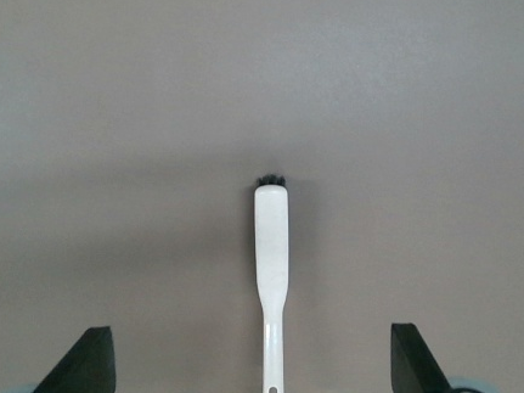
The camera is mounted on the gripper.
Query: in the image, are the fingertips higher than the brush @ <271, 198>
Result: No.
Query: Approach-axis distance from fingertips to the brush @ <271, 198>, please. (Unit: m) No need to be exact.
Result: Looks like 0.38 meters.
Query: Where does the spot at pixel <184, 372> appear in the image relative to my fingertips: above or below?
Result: The spot at pixel <184, 372> appears below the fingertips in the image.
